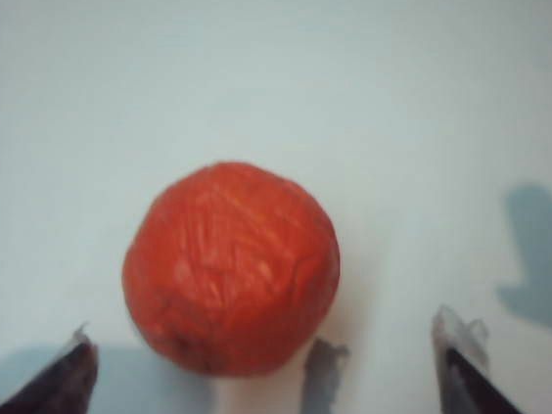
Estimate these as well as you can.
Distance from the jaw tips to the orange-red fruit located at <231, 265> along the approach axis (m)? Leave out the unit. 0.033
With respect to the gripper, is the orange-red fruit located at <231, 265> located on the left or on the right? left
